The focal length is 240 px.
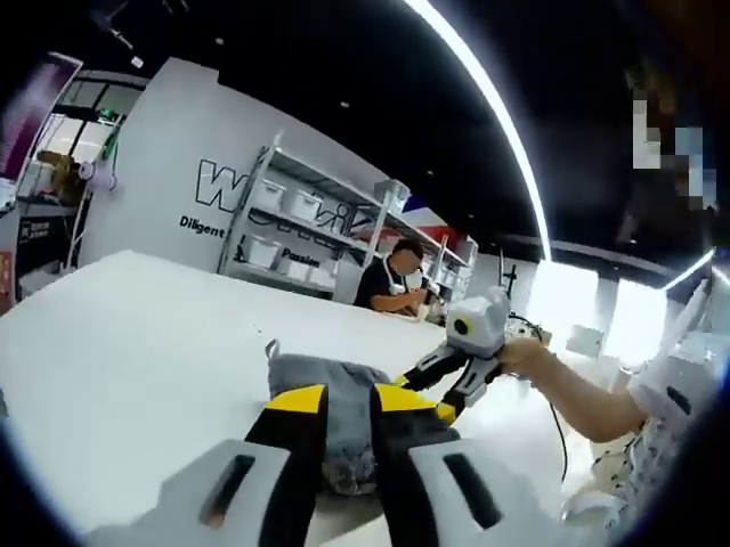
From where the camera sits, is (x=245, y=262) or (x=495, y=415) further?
(x=245, y=262)

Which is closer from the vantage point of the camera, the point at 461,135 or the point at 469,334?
the point at 469,334

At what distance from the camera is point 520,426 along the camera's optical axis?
303 millimetres

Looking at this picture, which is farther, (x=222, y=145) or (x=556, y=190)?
(x=556, y=190)

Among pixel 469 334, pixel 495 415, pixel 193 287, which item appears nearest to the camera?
pixel 469 334

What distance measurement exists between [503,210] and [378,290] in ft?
12.679

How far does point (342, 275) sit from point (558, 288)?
5.392 meters

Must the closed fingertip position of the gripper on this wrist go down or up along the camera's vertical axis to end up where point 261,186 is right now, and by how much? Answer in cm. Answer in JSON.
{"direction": "up", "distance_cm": 96.5}

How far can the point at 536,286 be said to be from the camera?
15.379 feet

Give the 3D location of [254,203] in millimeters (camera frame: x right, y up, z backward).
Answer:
(-1040, 728, -2191)

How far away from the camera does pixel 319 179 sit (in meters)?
2.674

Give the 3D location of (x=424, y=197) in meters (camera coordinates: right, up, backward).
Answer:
(1.382, 1.615, -4.667)

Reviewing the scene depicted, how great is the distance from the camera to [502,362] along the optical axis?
0.910ft

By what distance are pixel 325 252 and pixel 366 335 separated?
2447mm

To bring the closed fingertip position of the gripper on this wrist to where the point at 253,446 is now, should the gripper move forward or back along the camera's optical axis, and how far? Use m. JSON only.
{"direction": "back", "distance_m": 0.068}

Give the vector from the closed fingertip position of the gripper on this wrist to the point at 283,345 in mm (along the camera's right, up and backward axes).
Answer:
(-145, -89, -322)

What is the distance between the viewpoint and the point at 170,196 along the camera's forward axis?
1772mm

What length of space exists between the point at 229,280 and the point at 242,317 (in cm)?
43.5

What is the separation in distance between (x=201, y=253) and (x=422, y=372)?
2512 millimetres

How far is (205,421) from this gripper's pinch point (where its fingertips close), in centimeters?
17.7

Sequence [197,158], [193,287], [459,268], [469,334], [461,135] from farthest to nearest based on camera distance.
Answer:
[459,268], [461,135], [197,158], [193,287], [469,334]

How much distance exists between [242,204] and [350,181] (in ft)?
5.458

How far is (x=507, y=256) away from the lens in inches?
213.92

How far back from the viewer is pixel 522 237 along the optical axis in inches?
184.87

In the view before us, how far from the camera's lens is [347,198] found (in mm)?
3134

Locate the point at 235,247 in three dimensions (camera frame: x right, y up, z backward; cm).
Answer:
(-125.4, 28.4, -222.5)

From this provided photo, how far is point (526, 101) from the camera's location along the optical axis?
58.74 inches
